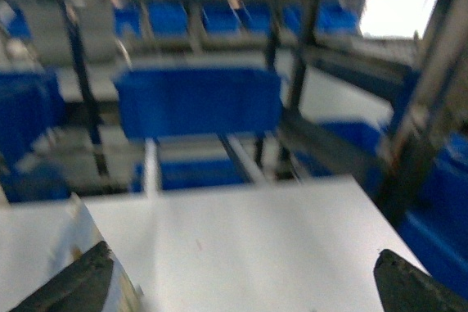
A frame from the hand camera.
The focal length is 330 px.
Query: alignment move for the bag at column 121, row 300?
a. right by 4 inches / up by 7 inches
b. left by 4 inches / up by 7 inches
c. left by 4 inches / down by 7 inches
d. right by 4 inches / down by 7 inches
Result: c. left by 4 inches / down by 7 inches
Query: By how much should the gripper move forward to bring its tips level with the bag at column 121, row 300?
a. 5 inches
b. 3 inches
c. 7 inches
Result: a. 5 inches
